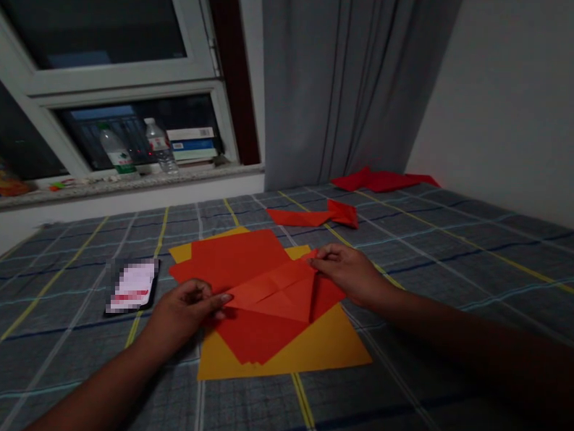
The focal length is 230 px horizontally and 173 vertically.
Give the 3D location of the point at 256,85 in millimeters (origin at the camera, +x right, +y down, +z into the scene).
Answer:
(-95, -506, 718)

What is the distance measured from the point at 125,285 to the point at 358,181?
0.849 m

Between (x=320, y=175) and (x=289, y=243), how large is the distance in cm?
50.7

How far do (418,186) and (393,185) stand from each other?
0.071 m

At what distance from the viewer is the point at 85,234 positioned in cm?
61.9

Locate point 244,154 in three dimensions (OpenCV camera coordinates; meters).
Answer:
(-0.153, -0.285, 0.834)

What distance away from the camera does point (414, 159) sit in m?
0.972

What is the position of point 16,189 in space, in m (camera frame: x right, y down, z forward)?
(-0.907, -0.122, 0.666)

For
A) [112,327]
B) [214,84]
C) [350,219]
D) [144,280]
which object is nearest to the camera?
[112,327]

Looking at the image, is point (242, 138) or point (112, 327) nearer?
point (112, 327)

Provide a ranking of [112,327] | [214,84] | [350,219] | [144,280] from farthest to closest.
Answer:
[214,84] > [350,219] > [144,280] > [112,327]

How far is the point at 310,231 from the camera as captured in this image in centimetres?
60.3

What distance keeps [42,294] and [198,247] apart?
1.071 feet

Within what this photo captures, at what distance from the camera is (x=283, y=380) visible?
0.250 metres

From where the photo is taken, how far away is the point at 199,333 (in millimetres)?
304

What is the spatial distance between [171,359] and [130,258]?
337 mm

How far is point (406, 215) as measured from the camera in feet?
2.153

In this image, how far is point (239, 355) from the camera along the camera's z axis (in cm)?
27.8

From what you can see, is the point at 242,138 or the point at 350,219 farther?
the point at 242,138

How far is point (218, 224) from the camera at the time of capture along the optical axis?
658 millimetres

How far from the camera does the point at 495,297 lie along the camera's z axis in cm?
37.4

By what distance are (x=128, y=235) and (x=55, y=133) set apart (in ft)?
1.784
